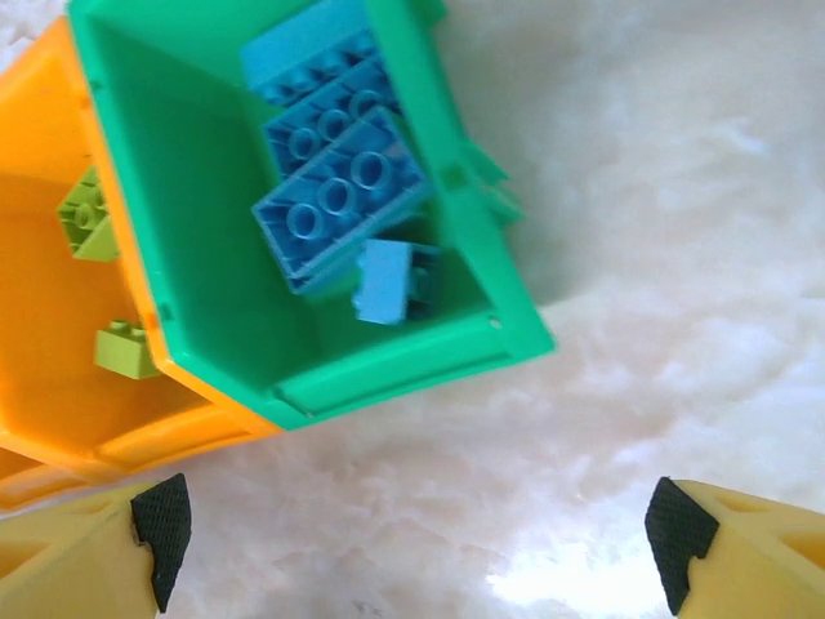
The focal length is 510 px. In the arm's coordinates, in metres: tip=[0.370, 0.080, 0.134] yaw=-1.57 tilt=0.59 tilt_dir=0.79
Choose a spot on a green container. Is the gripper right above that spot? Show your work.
Green container: pixel (290, 355)
Where the gripper would land: (545, 387)
Gap right in the picture: about -0.103 m
Gap up in the picture: about 0.012 m
Picture right, in the arm's axes = (cos(yaw), sin(yaw)) = (cos(-1.57), sin(-1.57)) = (0.001, -1.000)
Picture up, in the arm's axes = (-sin(yaw), cos(yaw)) = (1.000, 0.001)
Move = gap right * picture right + gap up * picture up = -0.103 * (0.001, -1.000) + 0.012 * (1.000, 0.001) = (0.012, 0.103) m
New position = tip + move = (0.370, 0.080) + (0.012, 0.103) = (0.382, 0.183) m
Length of the move = sqrt(0.012^2 + 0.103^2) = 0.104 m
Lined up (within 0.02 m)? 0.104 >= 0.02, so no
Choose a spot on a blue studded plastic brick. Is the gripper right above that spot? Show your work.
Blue studded plastic brick: pixel (316, 121)
Where the gripper would land: (545, 387)
Gap right in the picture: about -0.093 m
Gap up in the picture: about 0.113 m
Picture right, in the arm's axes = (cos(yaw), sin(yaw)) = (cos(-1.57), sin(-1.57)) = (0.001, -1.000)
Picture up, in the arm's axes = (-sin(yaw), cos(yaw)) = (1.000, 0.001)
Move = gap right * picture right + gap up * picture up = -0.093 * (0.001, -1.000) + 0.113 * (1.000, 0.001) = (0.113, 0.093) m
New position = tip + move = (0.370, 0.080) + (0.113, 0.093) = (0.483, 0.173) m
Length of the move = sqrt(0.113^2 + 0.093^2) = 0.146 m
Lined up (within 0.02 m)? 0.146 >= 0.02, so no
